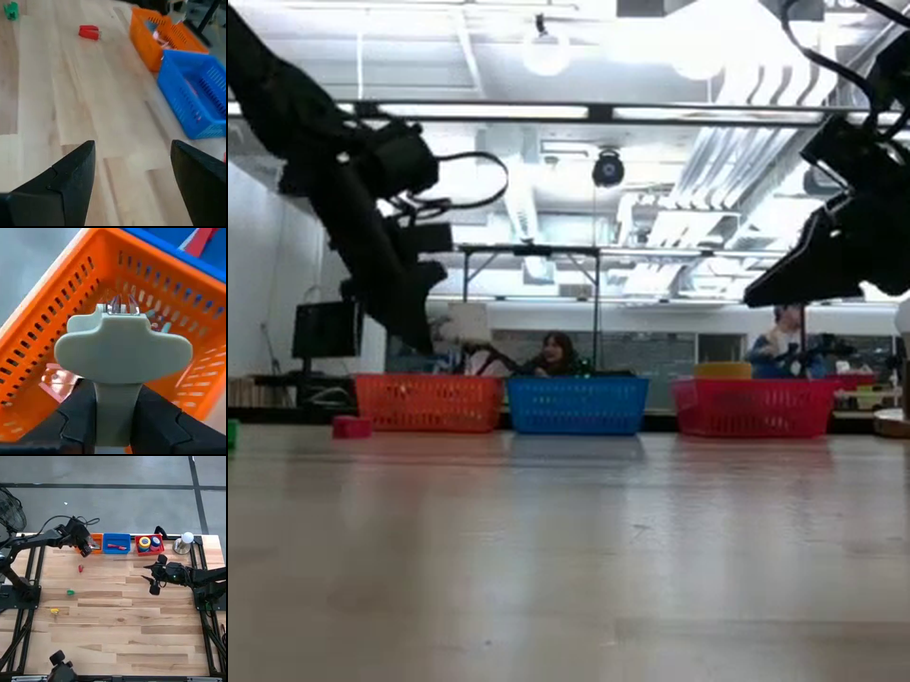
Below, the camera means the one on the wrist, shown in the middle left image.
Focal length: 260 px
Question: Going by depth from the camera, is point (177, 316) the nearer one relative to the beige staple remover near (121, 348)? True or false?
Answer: false

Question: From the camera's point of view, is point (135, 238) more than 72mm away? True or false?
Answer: true

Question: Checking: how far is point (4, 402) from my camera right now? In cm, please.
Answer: It's roughly 17.3cm from the lens.

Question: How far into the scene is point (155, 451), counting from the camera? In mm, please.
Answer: It's about 70mm away.

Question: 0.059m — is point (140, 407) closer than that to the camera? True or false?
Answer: false

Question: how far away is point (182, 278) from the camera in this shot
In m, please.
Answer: 0.153m or so.

